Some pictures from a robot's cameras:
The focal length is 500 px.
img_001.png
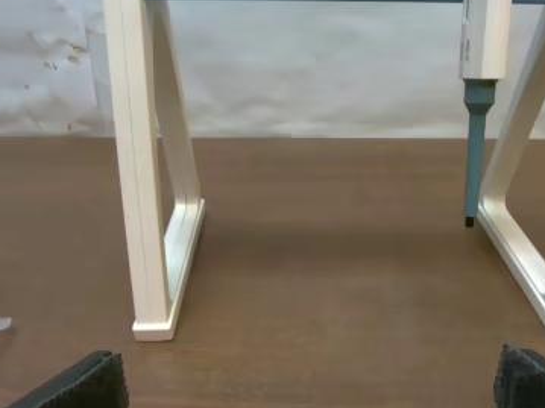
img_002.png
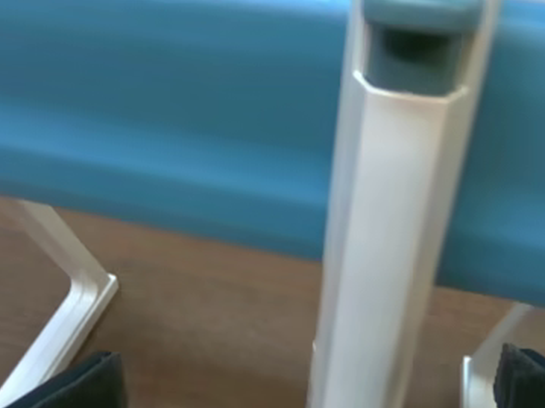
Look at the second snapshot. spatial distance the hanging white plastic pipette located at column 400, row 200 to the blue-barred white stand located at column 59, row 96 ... 0.096 m
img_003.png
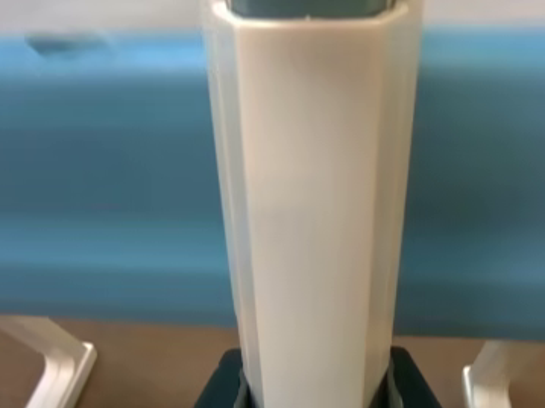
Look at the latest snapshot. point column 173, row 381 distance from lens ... 0.363 m
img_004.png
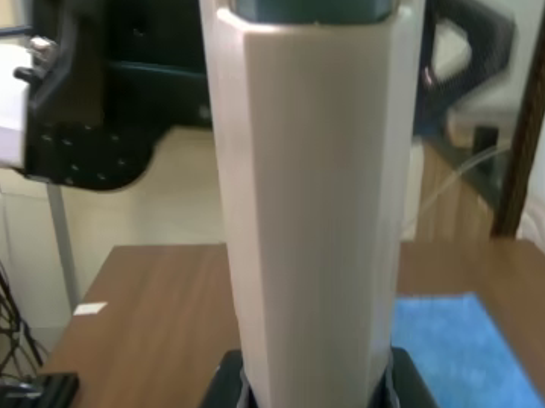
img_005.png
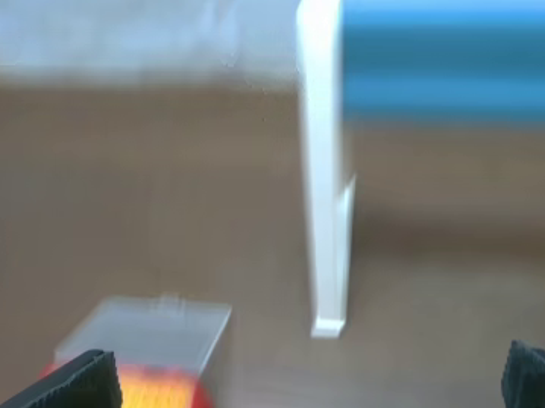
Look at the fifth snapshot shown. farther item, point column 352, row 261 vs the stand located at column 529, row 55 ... point column 352, row 261
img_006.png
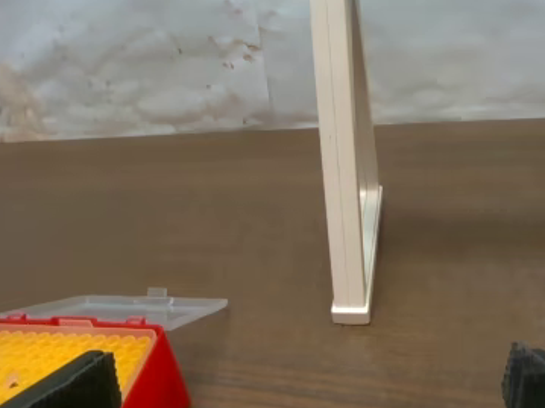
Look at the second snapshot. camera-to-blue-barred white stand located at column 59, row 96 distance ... 0.140 m
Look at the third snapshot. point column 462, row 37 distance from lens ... 0.091 m
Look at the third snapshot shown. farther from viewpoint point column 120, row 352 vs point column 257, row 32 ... point column 120, row 352
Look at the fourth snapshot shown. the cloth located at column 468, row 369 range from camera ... 0.624 m
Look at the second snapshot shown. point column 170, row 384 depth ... 0.345 m
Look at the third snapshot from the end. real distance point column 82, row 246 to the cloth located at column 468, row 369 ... 1.448 m
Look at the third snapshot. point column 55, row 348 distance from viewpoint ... 0.344 m
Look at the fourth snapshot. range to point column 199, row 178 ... 1.631 m
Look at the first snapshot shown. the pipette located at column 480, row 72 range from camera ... 0.247 m
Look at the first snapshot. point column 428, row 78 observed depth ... 0.593 m
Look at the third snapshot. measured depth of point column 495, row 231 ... 0.102 m
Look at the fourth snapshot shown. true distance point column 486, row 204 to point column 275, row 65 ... 1.262 m
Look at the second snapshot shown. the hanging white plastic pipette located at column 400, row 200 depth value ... 0.104 m
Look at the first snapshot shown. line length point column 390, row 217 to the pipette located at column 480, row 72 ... 0.237 m
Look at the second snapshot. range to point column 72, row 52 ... 0.132 m
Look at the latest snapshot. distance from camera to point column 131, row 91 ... 0.699 m
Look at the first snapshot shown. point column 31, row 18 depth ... 0.585 m
